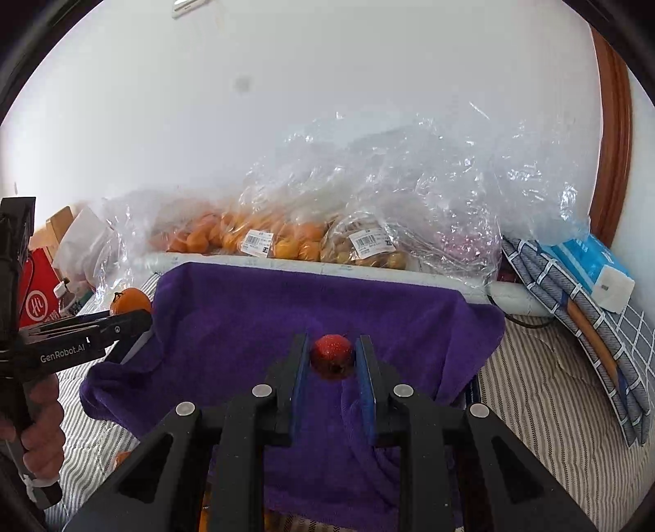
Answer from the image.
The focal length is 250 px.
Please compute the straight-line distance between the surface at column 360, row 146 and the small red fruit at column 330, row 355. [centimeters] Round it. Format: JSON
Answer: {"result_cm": 30}
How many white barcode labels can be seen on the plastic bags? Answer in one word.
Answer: Two
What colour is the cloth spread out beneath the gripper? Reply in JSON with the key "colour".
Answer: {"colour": "purple"}
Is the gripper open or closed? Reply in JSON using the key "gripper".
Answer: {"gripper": "open"}
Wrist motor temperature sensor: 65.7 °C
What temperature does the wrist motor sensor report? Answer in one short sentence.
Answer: The wrist motor sensor reports 65.7 °C.
